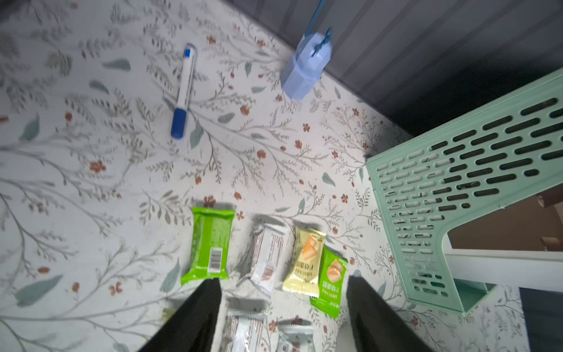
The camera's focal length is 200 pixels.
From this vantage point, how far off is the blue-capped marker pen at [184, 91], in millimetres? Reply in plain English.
The blue-capped marker pen at [184, 91] appears at a camera distance of 278mm.
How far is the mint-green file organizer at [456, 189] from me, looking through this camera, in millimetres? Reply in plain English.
The distance between the camera and the mint-green file organizer at [456, 189] comes out to 279mm.
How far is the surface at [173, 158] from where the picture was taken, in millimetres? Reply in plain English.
The camera sees the surface at [173, 158] at a depth of 264mm.
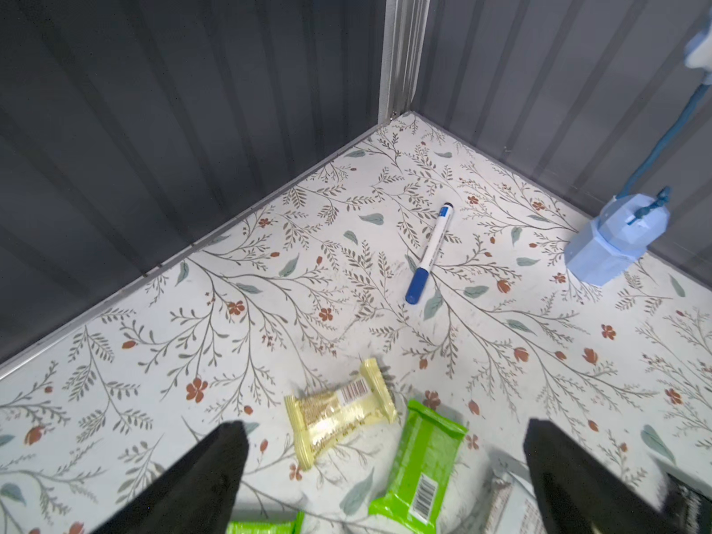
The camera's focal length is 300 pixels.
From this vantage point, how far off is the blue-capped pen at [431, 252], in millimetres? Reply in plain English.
The blue-capped pen at [431, 252] appears at a camera distance of 339mm.
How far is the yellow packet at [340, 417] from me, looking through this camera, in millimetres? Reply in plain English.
The distance between the camera and the yellow packet at [340, 417] comes out to 246mm.
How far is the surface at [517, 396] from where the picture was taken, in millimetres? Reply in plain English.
The camera sees the surface at [517, 396] at a depth of 274mm.
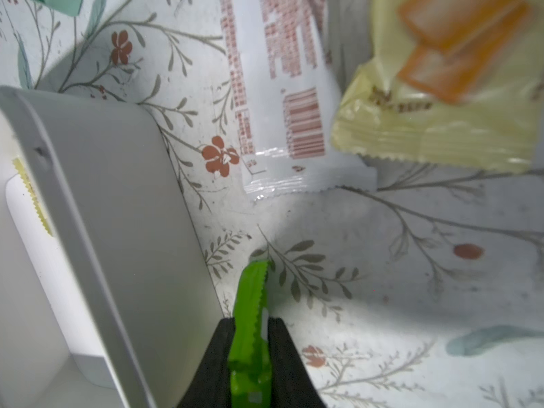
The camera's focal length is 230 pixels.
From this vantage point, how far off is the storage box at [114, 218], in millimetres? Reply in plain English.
The storage box at [114, 218] appears at a camera distance of 85mm.
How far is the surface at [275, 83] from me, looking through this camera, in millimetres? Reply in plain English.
The distance between the camera and the surface at [275, 83] comes out to 88mm.
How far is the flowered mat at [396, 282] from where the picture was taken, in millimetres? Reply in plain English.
The camera sees the flowered mat at [396, 282] at a depth of 99mm.
